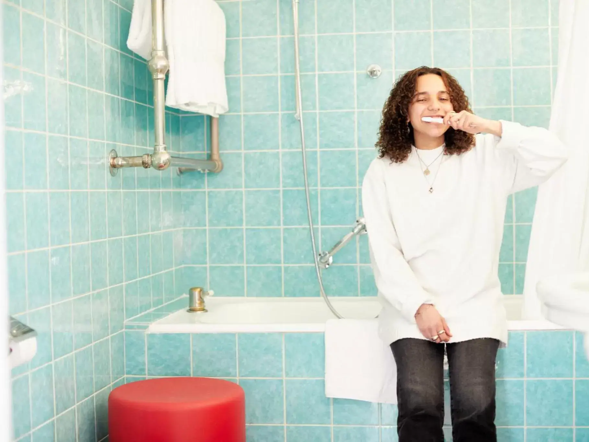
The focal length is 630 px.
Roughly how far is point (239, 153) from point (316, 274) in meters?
0.63

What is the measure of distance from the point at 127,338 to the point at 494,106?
1.74 m

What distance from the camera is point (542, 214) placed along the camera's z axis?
201 cm

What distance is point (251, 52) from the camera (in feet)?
9.11

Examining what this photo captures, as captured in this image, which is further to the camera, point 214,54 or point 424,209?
point 214,54

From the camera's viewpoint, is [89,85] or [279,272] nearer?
[89,85]

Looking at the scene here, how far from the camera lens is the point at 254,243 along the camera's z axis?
281 centimetres

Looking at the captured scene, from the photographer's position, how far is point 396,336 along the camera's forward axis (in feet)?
5.85

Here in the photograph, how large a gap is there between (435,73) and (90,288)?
1.24m

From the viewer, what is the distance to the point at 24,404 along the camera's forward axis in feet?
5.28

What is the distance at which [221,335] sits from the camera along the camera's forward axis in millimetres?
2126

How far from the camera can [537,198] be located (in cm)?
231

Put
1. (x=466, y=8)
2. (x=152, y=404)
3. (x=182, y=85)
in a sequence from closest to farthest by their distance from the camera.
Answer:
(x=152, y=404) → (x=182, y=85) → (x=466, y=8)

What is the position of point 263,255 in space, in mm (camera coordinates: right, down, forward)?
(-135, 154, 2811)

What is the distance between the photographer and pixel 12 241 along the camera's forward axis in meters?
1.59

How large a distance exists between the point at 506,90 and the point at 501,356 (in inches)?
47.9

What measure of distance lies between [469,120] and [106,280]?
1244 millimetres

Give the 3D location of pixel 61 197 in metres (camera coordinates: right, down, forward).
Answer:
(-0.66, -0.07, 1.81)

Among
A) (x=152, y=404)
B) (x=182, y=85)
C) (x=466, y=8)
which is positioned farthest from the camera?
(x=466, y=8)

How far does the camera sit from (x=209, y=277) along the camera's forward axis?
285cm

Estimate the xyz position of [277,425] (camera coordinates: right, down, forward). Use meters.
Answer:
(-0.06, 0.67, 2.09)

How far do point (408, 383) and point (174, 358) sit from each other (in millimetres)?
858

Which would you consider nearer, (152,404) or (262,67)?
(152,404)
